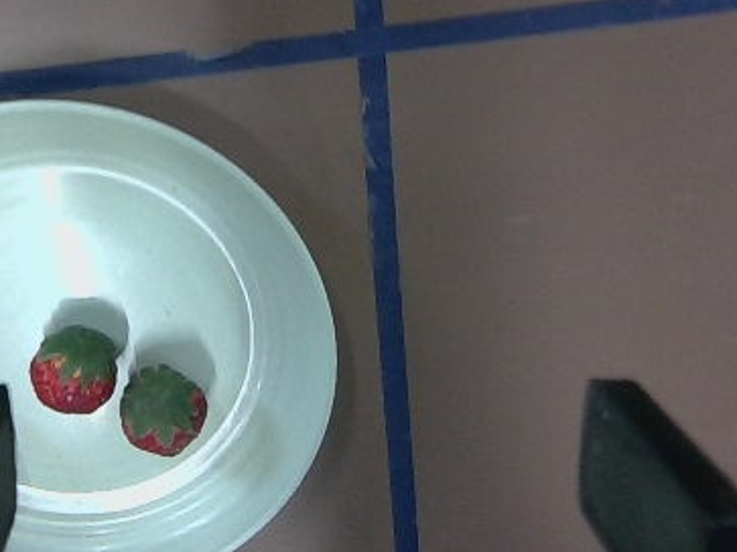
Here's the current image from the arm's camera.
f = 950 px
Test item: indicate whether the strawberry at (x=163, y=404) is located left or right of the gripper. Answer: left
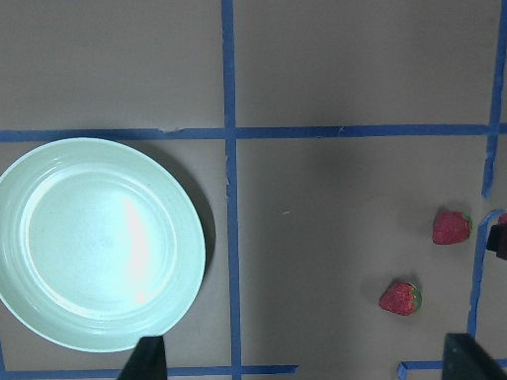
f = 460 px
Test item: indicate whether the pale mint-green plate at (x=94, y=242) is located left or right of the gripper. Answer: left
